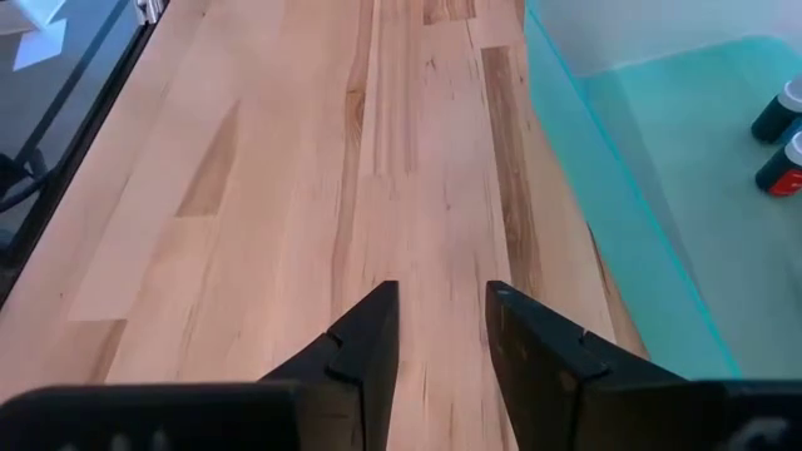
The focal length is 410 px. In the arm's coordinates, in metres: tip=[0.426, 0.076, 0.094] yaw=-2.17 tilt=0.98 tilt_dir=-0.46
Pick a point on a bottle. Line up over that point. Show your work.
Bottle: at (781, 114)
Where the gripper would land: (473, 385)
Gap right in the image ~ 0.173 m
Gap up in the image ~ 0.124 m
Image right, in the arm's axes = (cos(yaw), sin(yaw)) = (cos(-2.17), sin(-2.17)) = (-0.564, -0.826)
Image up, in the arm's axes = (-sin(yaw), cos(yaw)) = (0.826, -0.564)
Move = gap right * image right + gap up * image up = 0.173 * (-0.564, -0.826) + 0.124 * (0.826, -0.564) = (0.005, -0.213) m
Target = tip + move = (0.426, 0.076) + (0.005, -0.213) = (0.431, -0.137) m
Length of the move = sqrt(0.005**2 + (-0.213)**2) = 0.213 m
Already lined up (within 0.02 m)? 0.213 >= 0.02, so no
